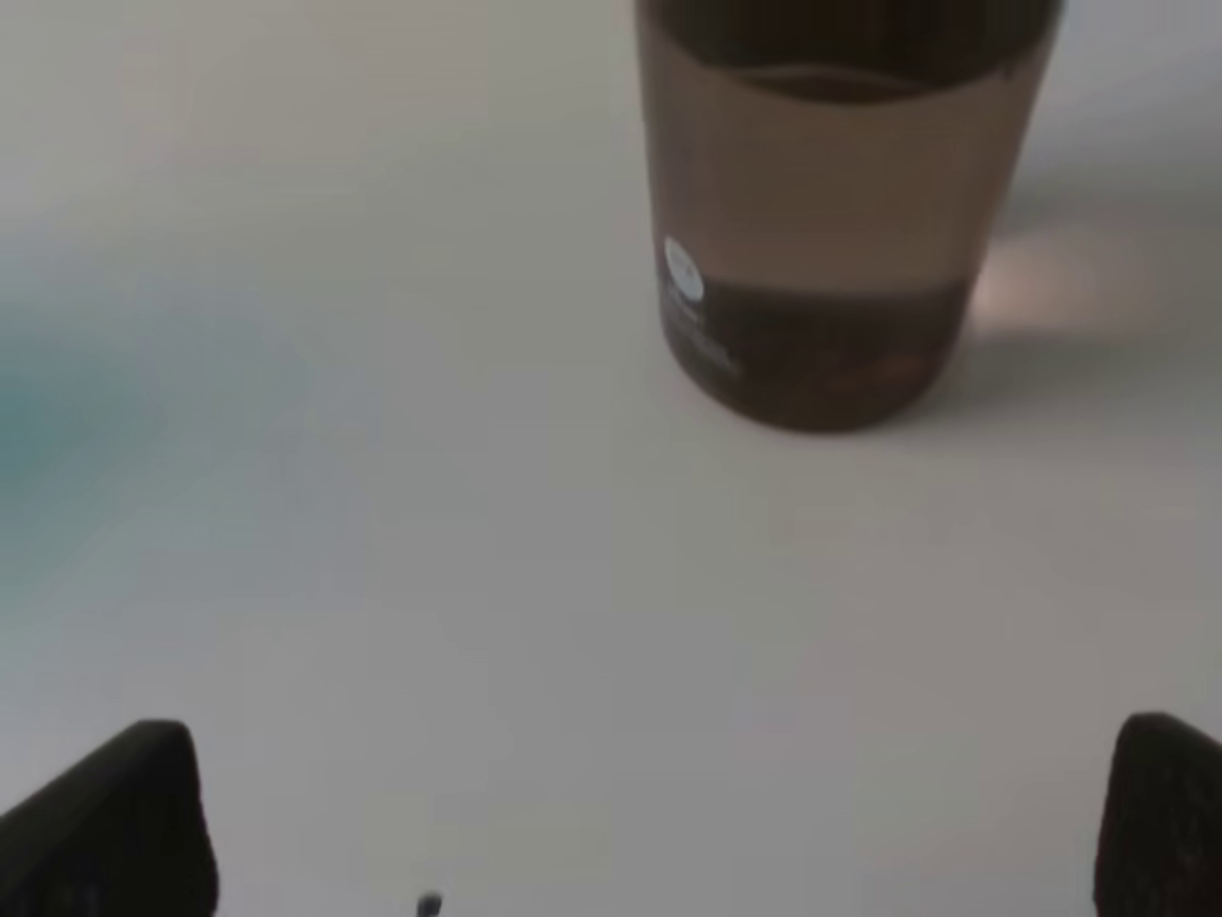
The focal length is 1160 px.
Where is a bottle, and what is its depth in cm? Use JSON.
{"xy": [837, 138], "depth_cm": 18.7}
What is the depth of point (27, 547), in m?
0.252
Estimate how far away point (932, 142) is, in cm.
18.6
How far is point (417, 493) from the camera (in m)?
0.253
